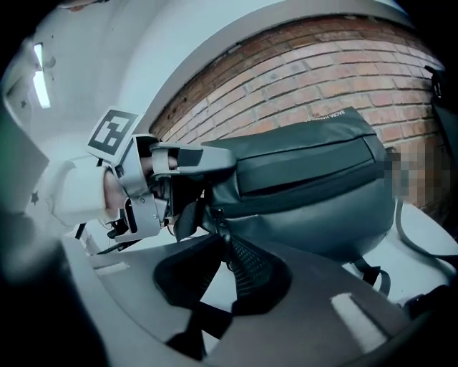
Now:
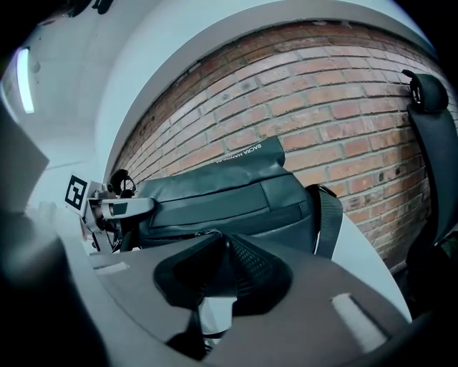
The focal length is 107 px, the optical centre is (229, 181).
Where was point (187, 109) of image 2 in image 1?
[229, 87]
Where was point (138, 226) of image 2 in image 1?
[211, 191]
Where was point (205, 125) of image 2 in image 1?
[253, 103]
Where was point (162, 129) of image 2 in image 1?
[197, 109]
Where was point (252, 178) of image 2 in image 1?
[356, 133]
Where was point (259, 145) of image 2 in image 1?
[342, 112]
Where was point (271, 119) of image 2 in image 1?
[322, 100]
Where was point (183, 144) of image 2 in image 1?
[225, 123]
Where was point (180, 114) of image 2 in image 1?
[221, 92]
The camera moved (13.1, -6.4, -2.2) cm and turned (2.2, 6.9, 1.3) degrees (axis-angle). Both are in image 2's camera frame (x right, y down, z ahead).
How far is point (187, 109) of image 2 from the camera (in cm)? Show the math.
Match in image 1: (229, 87)
Lens distortion: too large to triangulate
Depth by eye ≈ 40.8 cm
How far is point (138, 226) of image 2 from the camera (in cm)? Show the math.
Match in image 1: (211, 191)
Lens distortion: too large to triangulate
Depth by eye ≈ 16.2 cm
